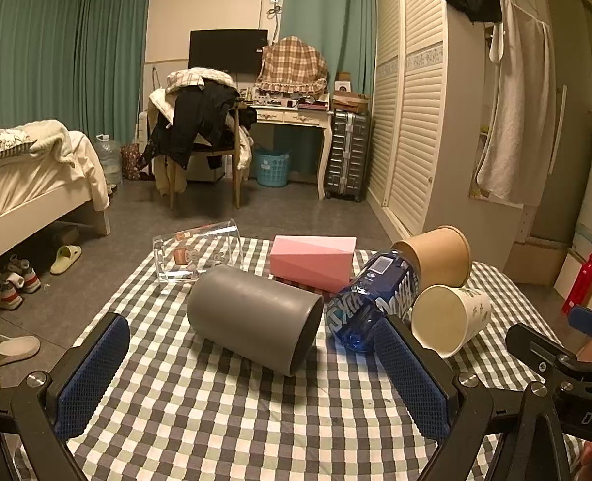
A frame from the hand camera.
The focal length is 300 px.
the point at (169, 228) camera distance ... 1.62 meters
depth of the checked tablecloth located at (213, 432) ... 0.17 meters
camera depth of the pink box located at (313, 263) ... 0.33 meters
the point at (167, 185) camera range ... 1.90 meters
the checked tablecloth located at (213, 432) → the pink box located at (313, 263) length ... 0.21 meters
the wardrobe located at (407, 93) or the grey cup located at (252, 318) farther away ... The wardrobe
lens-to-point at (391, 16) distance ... 1.67 meters
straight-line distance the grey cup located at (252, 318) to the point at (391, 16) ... 2.37 meters
